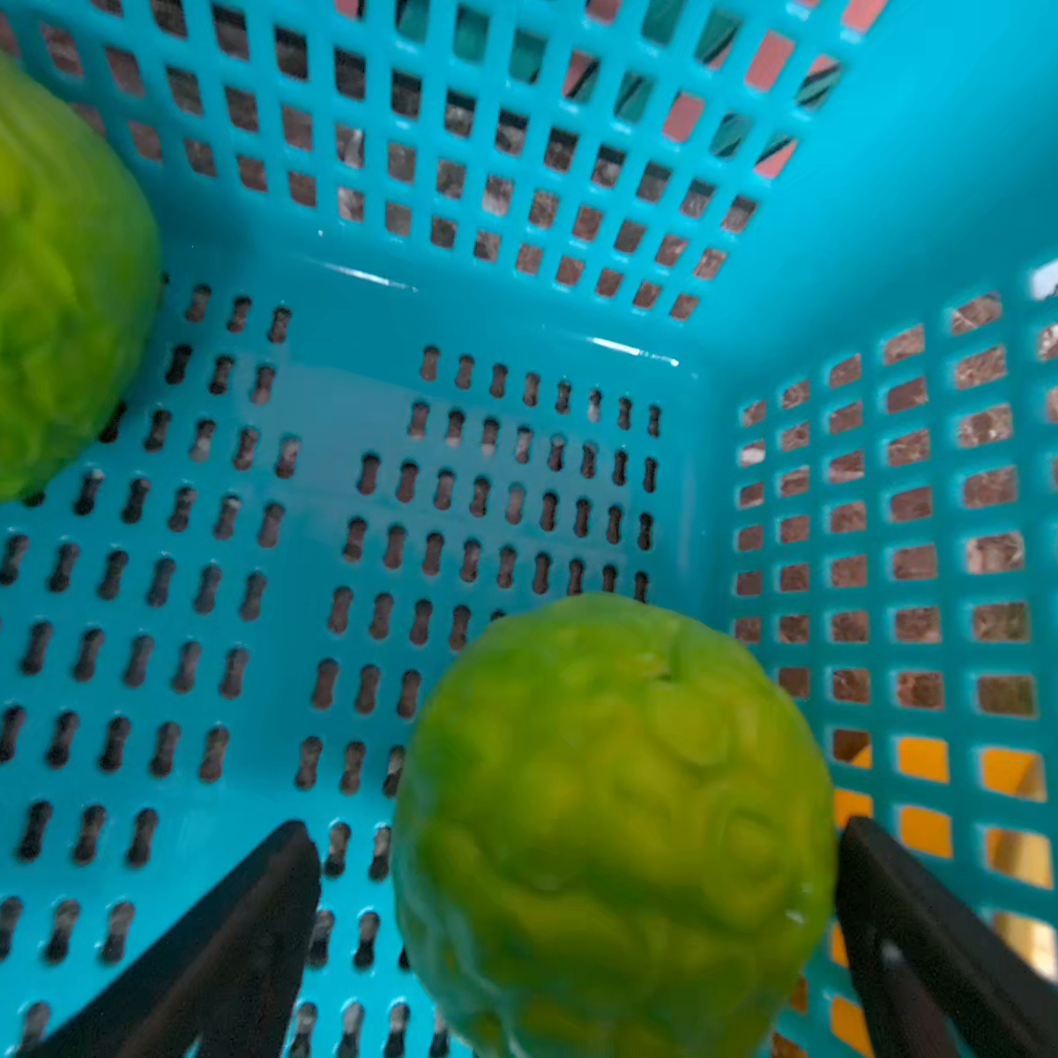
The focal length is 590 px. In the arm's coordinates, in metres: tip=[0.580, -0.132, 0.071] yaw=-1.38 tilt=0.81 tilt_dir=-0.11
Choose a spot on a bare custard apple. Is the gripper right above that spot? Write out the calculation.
Bare custard apple: pixel (609, 733)
Going straight down, the gripper lands at: (571, 849)
Offset right in the image ≈ -0.001 m
Offset up in the image ≈ 0.017 m
Image right, in the arm's axes = (cos(yaw), sin(yaw)) = (cos(-1.38), sin(-1.38)) = (0.190, -0.982)
Image up, in the arm's axes = (-sin(yaw), cos(yaw)) = (0.982, 0.190)
Move = offset right × image right + offset up × image up = -0.001 × (0.190, -0.982) + 0.017 × (0.982, 0.190) = (0.017, 0.004) m
New position = tip + move = (0.580, -0.132) + (0.017, 0.004) = (0.597, -0.128) m
Distance to move = √(0.017² + 0.004²) = 0.017 m
Lined up (within 0.02 m)? 0.017 < 0.02, so yes
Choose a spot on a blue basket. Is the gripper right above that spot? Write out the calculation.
Blue basket: pixel (929, 228)
Going straight down, the gripper lands at: (571, 849)
Offset right in the image ≈ 0.062 m
Offset up in the image ≈ 0.102 m
Image right, in the arm's axes = (cos(yaw), sin(yaw)) = (cos(-1.38), sin(-1.38)) = (0.190, -0.982)
Image up, in the arm's axes = (-sin(yaw), cos(yaw)) = (0.982, 0.190)
Move = offset right × image right + offset up × image up = 0.062 × (0.190, -0.982) + 0.102 × (0.982, 0.190) = (0.112, -0.042) m
New position = tip + move = (0.580, -0.132) + (0.112, -0.042) = (0.692, -0.174) m
Distance to move = √(0.112² + (-0.042)²) = 0.120 m
Lined up (within 0.02 m)? 0.120 ≥ 0.02, so no
